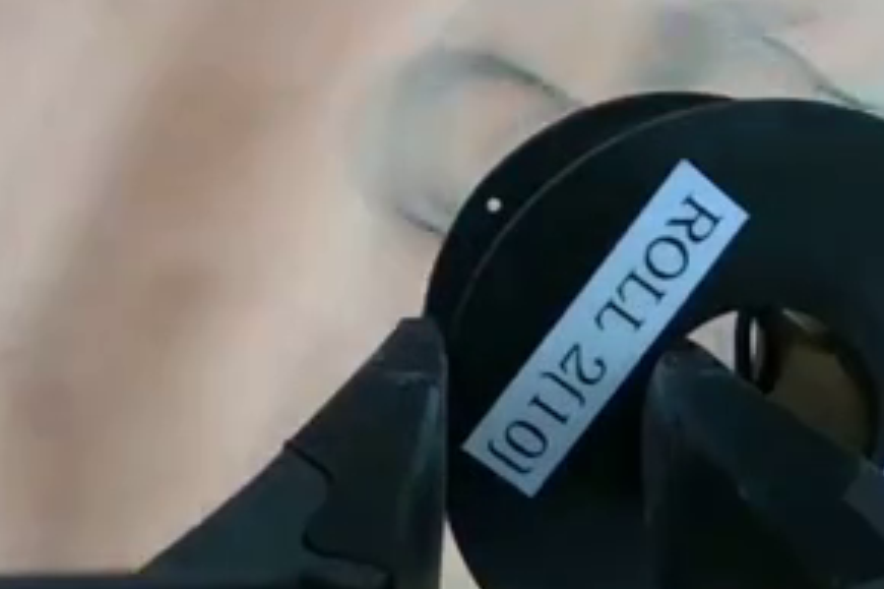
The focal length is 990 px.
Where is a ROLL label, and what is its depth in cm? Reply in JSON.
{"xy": [693, 221], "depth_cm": 10.6}
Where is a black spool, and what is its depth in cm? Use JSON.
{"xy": [876, 245], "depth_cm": 10.7}
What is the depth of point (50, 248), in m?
0.336
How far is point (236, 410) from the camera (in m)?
0.327
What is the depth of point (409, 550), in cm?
6.5
